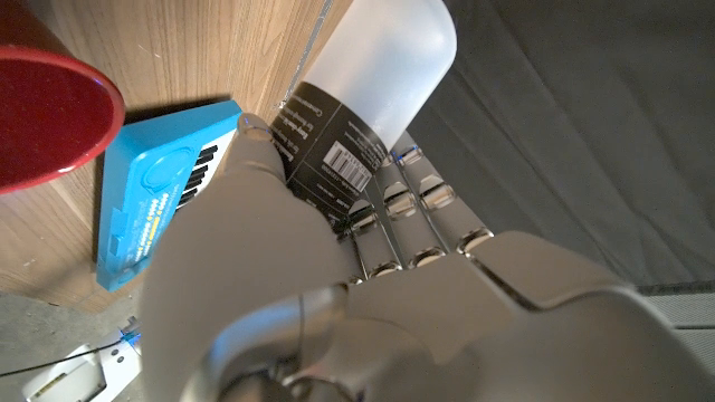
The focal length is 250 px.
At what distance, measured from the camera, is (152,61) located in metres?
0.235

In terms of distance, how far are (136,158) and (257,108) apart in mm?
232

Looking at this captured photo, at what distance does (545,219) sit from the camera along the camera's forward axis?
0.628 metres

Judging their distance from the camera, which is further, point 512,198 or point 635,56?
point 512,198

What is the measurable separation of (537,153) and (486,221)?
22.6cm

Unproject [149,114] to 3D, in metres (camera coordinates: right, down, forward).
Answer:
(-0.230, -0.097, 0.281)

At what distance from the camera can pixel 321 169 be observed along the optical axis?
0.103 m

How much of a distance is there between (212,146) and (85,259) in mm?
293

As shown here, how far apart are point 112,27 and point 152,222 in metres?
0.300

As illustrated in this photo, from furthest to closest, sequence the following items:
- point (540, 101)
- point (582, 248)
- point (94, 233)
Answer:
point (582, 248) → point (540, 101) → point (94, 233)

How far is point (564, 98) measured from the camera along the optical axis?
0.483 m

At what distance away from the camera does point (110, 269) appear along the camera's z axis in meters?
0.432

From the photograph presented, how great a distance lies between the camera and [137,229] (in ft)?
1.257

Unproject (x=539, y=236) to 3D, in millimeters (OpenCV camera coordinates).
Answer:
(495, 69, 659)

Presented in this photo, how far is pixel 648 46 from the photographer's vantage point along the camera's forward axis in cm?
39.3

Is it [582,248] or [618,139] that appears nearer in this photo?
[618,139]

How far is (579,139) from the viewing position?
0.504 metres
